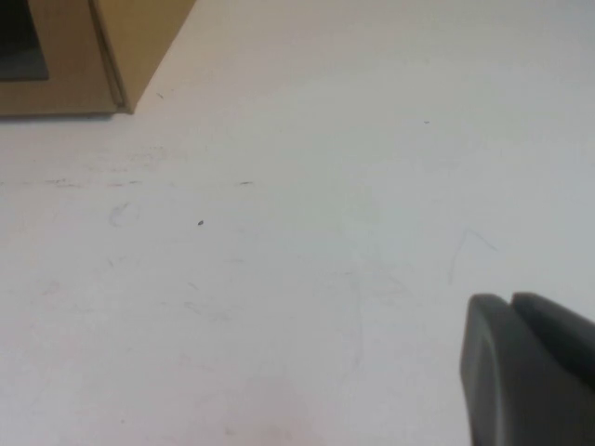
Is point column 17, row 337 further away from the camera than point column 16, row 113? no
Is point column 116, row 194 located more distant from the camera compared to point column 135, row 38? no
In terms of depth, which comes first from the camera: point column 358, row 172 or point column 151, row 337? point column 151, row 337
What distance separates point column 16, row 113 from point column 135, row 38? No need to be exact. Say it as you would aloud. eleven centimetres
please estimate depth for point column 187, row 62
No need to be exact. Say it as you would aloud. fifty-one centimetres
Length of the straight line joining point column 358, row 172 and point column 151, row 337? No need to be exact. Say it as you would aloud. seventeen centimetres
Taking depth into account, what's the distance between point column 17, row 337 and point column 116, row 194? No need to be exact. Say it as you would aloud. twelve centimetres
